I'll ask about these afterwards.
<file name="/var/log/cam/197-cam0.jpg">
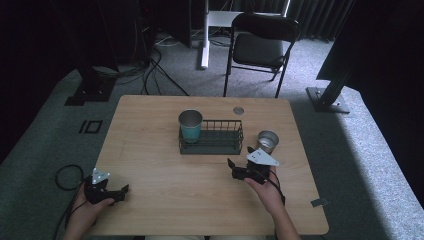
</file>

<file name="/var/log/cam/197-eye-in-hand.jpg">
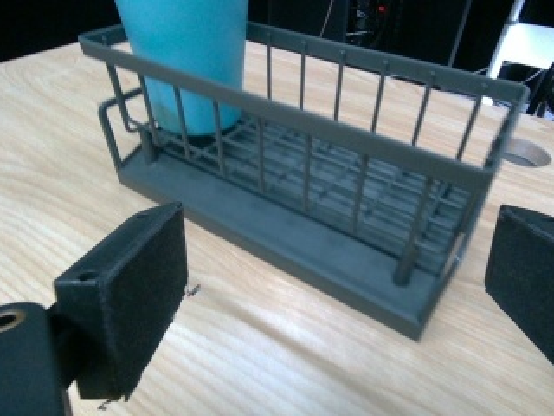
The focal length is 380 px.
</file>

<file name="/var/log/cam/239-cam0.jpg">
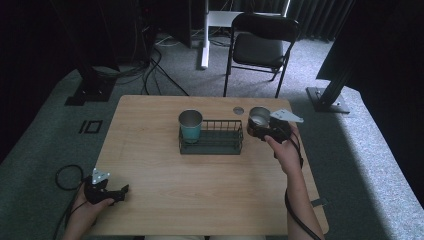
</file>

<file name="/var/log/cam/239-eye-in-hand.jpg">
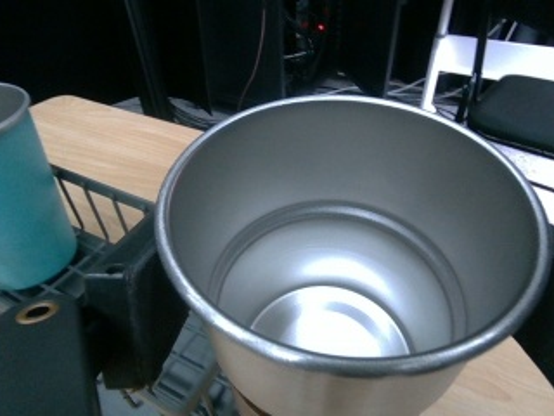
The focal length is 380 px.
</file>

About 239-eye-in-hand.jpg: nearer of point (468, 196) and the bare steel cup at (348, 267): Point (468, 196).
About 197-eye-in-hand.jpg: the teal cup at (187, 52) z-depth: 206 mm.
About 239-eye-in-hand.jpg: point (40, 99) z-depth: 1281 mm.
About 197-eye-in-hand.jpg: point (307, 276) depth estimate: 211 mm.
